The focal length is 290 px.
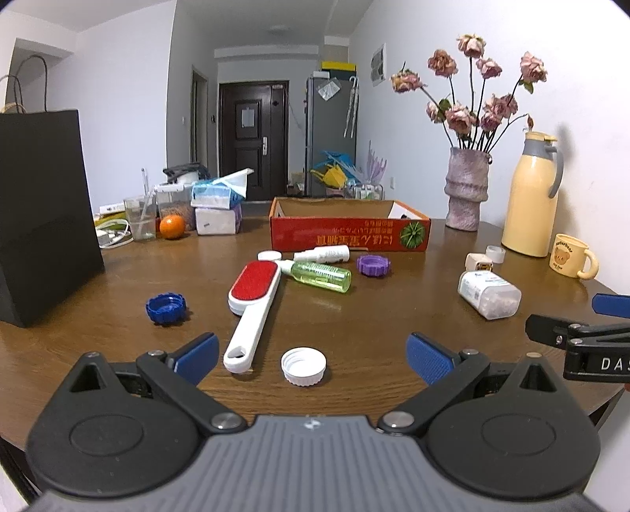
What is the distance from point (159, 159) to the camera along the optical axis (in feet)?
8.148

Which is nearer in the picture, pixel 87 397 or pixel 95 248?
pixel 87 397

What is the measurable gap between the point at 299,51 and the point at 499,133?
4.202m

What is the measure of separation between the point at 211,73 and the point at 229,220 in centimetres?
442.0

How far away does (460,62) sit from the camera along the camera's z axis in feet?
3.335

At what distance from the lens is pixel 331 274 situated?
1.370ft

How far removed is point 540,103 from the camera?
616 millimetres

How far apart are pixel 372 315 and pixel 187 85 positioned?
142.48 inches

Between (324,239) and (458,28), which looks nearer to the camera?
(324,239)

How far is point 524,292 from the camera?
41.9cm

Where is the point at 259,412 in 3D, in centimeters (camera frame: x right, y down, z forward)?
(-4.5, 12.4, 21.9)

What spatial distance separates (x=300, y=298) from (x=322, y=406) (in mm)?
192

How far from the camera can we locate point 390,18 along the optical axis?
1675 mm

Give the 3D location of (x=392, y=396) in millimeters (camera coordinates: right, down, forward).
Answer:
(70, 119, 237)

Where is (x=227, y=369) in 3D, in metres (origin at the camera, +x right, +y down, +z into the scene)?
(-0.084, 0.104, 0.265)

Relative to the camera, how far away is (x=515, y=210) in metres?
0.602

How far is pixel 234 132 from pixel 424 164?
3804 mm

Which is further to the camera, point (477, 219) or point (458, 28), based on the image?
point (458, 28)

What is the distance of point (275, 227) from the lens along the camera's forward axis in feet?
1.795

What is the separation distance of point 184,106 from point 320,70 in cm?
163.2

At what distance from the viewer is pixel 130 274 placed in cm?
45.6

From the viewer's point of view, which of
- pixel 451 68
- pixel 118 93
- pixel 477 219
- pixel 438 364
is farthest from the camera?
pixel 118 93

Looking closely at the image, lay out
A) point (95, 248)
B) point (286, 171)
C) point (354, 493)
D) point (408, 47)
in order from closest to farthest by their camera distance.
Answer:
point (354, 493) → point (95, 248) → point (408, 47) → point (286, 171)
